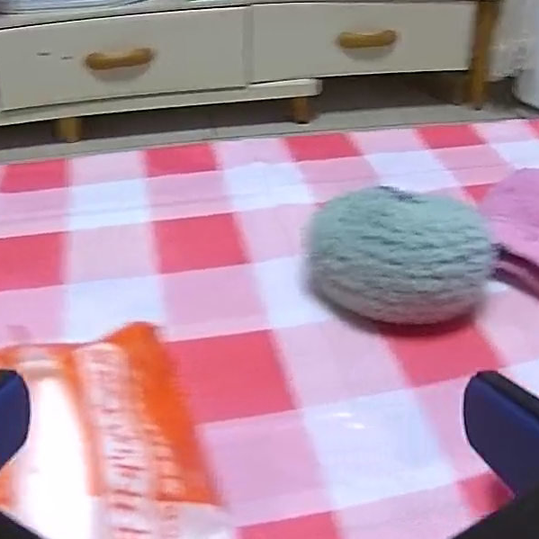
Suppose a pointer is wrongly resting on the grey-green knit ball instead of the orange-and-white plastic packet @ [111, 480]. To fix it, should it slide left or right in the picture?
left
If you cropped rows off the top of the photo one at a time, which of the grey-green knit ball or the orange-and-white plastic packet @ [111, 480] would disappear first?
the grey-green knit ball
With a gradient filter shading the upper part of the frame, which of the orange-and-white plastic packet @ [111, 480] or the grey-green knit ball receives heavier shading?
the grey-green knit ball
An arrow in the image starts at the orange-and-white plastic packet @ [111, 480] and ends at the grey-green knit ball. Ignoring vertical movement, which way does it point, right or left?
right
